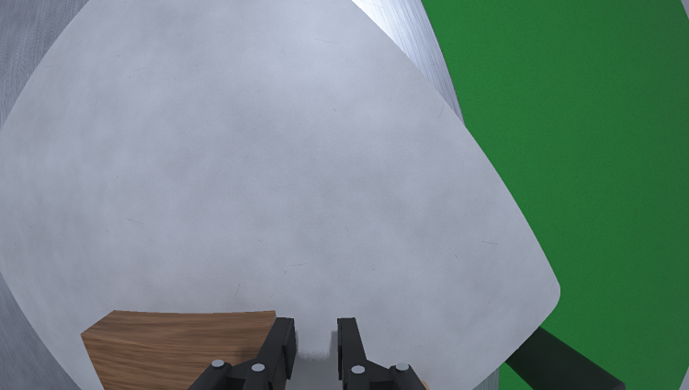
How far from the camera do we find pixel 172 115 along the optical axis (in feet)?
0.499

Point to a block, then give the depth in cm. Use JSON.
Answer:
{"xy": [169, 349], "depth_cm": 11.8}

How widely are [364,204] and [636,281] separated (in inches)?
78.83

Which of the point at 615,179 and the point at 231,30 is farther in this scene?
the point at 615,179

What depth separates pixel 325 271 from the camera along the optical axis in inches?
6.57

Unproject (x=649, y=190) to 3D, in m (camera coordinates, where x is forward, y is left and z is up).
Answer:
(1.037, -1.761, 0.030)

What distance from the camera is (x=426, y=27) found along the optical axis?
16.5 centimetres

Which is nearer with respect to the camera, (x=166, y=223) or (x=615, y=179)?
(x=166, y=223)

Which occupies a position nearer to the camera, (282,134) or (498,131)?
(282,134)

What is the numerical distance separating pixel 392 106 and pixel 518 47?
1.108m

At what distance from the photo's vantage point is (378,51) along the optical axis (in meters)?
0.162

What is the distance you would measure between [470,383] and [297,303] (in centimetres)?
15.4

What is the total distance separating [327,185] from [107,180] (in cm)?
14.8

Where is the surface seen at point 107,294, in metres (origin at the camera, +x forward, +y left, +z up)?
(0.153, 0.169, -0.071)

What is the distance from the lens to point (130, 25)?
0.144 meters

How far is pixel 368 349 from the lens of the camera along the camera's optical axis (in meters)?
0.173

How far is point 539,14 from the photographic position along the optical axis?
90.4 centimetres

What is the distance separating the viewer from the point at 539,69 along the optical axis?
2.996ft
